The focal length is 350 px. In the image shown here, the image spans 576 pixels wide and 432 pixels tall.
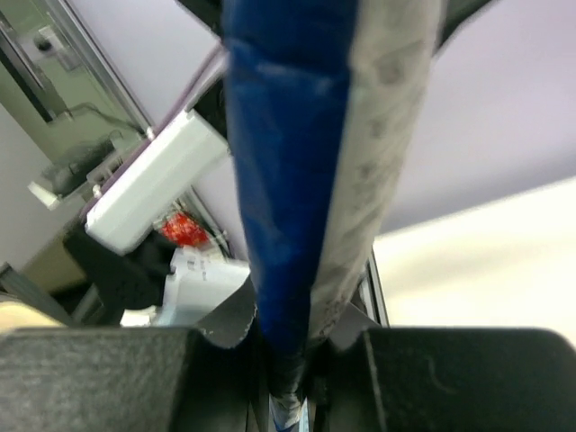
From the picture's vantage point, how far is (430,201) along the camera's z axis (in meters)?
0.742

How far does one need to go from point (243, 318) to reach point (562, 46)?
72.3 centimetres

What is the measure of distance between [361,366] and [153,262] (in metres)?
0.402

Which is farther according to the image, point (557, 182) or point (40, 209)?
point (40, 209)

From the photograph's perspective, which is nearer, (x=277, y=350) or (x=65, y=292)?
(x=277, y=350)

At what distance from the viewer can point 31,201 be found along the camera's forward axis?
7.397 feet

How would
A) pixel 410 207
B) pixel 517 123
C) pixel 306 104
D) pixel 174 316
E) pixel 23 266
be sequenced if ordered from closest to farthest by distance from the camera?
pixel 306 104, pixel 174 316, pixel 517 123, pixel 410 207, pixel 23 266

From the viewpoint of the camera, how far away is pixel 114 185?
350 millimetres

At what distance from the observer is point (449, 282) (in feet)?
1.898

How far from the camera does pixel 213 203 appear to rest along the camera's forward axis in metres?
0.770

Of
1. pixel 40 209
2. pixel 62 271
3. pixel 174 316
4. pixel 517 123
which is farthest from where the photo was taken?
pixel 62 271

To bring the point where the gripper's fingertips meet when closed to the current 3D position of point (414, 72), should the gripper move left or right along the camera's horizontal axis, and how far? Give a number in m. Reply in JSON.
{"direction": "right", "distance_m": 0.018}

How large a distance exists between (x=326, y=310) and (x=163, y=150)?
0.292 m

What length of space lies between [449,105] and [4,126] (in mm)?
2682

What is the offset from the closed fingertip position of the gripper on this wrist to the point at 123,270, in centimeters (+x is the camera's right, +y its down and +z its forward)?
(-17.9, 3.5, 22.9)

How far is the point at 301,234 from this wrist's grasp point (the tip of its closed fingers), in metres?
0.097

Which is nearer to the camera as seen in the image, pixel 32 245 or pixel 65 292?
pixel 32 245

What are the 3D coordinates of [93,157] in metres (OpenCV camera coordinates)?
(-0.369, -0.117, 0.650)

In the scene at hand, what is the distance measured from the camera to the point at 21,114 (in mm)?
2268

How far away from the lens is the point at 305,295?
6.4 cm

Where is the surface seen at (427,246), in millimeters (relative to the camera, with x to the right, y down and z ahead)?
(257, 50, 662)

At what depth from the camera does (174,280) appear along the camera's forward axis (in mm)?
401

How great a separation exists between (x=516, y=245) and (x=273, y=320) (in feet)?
2.075

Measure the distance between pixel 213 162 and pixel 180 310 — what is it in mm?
181

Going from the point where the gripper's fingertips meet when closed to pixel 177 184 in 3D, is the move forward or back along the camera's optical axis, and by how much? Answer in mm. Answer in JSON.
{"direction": "forward", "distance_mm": 194}

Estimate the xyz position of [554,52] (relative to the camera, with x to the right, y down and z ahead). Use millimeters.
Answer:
(429, -273, 568)

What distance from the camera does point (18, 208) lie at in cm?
216.4
